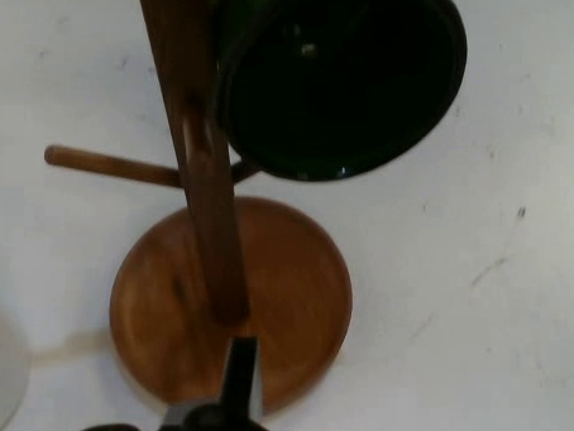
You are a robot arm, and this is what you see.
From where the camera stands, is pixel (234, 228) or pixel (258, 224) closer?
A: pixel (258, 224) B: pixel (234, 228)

B

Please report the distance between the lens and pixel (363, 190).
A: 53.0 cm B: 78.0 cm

A

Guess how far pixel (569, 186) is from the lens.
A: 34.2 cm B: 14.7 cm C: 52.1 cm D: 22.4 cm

C

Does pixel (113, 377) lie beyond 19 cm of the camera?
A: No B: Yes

B

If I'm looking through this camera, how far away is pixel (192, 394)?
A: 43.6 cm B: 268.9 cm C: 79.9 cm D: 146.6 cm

A

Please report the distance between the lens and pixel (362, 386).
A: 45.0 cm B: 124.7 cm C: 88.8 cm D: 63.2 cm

A

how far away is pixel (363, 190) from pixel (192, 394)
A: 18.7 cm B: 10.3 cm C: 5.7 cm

A

